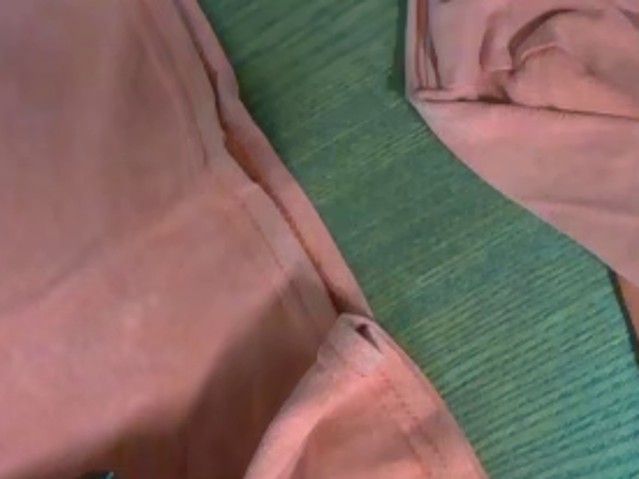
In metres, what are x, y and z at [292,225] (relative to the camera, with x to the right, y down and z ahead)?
(-0.007, -0.004, 0.248)

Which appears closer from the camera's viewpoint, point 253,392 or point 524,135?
point 524,135

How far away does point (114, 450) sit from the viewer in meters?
0.263

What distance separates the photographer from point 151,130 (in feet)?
0.846

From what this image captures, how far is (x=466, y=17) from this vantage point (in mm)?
222

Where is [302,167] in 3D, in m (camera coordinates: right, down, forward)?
(-0.004, -0.023, 0.248)

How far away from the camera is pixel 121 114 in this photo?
26.0cm

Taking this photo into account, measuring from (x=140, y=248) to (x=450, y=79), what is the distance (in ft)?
0.373

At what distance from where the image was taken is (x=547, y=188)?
22.4 cm

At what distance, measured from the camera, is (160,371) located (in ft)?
0.847

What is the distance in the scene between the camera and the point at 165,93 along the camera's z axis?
0.257m

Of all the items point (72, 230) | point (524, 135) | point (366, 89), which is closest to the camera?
point (524, 135)

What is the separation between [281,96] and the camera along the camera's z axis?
0.249m

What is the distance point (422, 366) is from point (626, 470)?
7.3 centimetres

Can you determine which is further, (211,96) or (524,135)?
(211,96)

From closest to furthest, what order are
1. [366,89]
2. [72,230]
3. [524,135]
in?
[524,135] → [366,89] → [72,230]

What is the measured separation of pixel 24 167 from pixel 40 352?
2.38 inches

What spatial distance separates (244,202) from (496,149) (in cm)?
8.3

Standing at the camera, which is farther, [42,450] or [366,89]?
[42,450]

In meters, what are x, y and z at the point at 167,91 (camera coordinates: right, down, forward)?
(-0.047, -0.048, 0.256)

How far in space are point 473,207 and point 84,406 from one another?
14.2 cm

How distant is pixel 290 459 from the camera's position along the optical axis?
23.7cm
